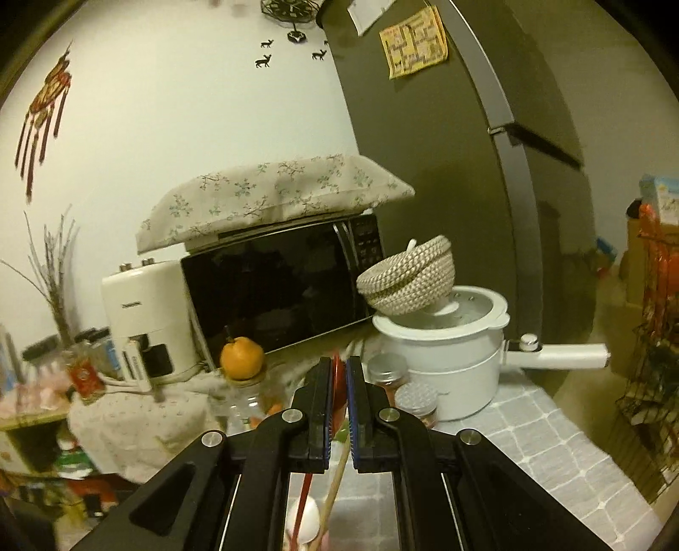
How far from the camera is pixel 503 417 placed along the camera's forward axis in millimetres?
345

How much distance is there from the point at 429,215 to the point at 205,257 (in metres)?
0.573

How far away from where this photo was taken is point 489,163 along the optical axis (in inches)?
17.52

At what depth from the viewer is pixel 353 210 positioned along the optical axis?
0.558 m

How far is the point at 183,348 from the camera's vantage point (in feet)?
1.730

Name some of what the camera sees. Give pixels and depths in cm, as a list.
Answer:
- microwave (276, 288): 52.1 cm
- woven basket (407, 276): 37.0 cm
- white pot (454, 339): 32.3 cm

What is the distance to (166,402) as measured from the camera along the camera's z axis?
1.505 feet

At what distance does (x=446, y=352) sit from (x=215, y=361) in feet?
1.421

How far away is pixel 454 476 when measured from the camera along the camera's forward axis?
6.3 cm

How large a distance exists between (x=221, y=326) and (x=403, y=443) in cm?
48.9

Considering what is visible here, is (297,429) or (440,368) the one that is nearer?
(297,429)

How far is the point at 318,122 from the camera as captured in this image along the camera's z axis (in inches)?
32.02

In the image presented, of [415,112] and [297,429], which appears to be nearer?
[297,429]

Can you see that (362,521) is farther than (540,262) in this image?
No

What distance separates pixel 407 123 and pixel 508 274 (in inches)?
19.47

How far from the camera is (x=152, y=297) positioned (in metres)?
0.467

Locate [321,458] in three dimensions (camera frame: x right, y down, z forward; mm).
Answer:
(-6, 48, 68)

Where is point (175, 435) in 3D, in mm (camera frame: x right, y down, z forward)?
(-373, 307, 441)
